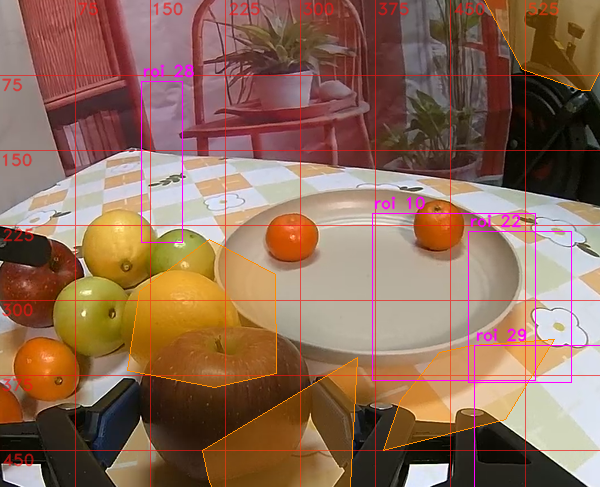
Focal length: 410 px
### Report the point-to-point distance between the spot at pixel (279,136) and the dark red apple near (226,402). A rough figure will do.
Estimated: 91 centimetres.

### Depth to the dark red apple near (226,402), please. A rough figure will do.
11 centimetres or so.

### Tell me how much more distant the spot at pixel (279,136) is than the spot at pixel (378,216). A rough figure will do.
63 centimetres, approximately.

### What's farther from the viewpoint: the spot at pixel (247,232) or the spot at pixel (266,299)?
My answer is the spot at pixel (247,232).

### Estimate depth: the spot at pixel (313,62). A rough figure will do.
Roughly 91 centimetres.

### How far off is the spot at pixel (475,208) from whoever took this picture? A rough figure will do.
The spot at pixel (475,208) sits about 38 centimetres away.

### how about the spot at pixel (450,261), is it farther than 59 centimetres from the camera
No

